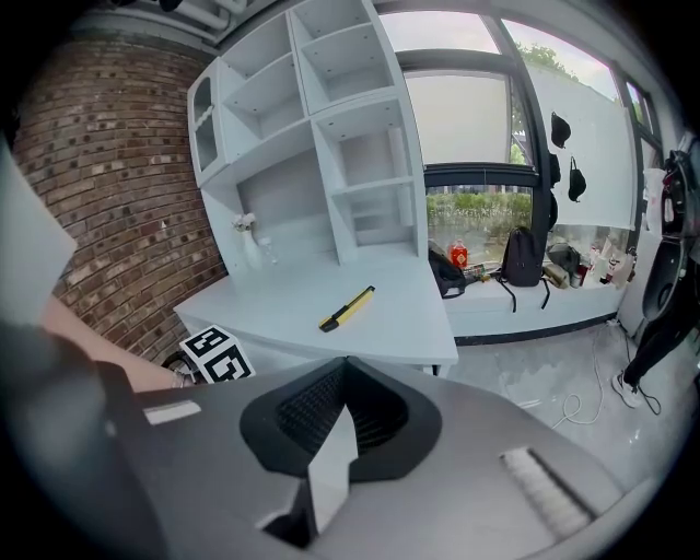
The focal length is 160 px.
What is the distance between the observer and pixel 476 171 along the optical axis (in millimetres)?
734

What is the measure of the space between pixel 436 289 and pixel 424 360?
18.7 cm

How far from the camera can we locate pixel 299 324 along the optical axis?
32.5 cm

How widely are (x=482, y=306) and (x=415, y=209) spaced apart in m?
0.793

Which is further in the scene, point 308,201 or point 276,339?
point 308,201

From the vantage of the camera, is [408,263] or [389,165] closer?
[408,263]

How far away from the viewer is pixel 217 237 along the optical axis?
739mm

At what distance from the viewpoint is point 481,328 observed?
868mm

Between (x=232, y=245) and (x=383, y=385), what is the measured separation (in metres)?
1.054

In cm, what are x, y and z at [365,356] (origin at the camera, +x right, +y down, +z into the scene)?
(2.5, 11.8, 23.1)

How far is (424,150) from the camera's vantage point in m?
0.823

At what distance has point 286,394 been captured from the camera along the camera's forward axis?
0.202 feet

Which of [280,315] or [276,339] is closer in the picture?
[276,339]

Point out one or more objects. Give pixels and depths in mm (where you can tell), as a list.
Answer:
- shelves (339, 114)
- utility knife (347, 306): 324 mm

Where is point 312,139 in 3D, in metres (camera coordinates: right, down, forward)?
(-0.148, -0.557, 0.543)

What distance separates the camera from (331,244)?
0.812 metres

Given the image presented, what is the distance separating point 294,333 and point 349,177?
28.88 inches

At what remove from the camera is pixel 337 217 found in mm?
539
